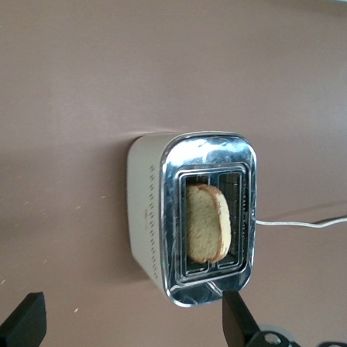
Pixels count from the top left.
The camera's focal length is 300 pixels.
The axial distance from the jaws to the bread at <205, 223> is 23 centimeters.
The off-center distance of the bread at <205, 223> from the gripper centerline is 8 centimeters right.
